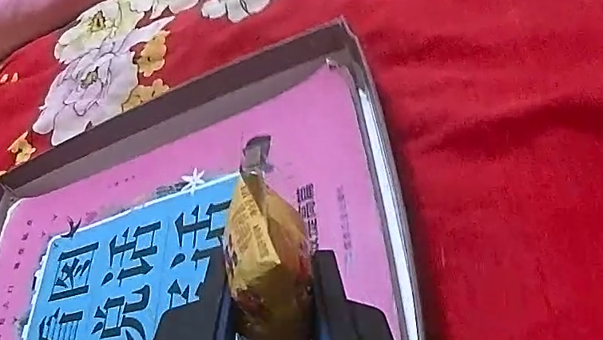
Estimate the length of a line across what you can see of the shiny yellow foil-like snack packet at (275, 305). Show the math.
True size ≈ 1.5 cm
Edge pixels: (237, 310), (312, 301)
Size in the image = √((312 − 237)² + (310 − 301)²) = 76 px
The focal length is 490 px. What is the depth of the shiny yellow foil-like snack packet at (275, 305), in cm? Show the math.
Distance from the camera = focal length × true size / size in the image = 490 × 1.5 / 76 = 9.7 cm
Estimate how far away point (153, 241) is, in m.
0.262
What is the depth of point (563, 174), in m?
0.169
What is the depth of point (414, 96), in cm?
24.1
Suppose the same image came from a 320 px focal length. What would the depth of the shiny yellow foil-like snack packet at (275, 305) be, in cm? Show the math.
Distance from the camera = focal length × true size / size in the image = 320 × 1.5 / 76 = 6.3 cm
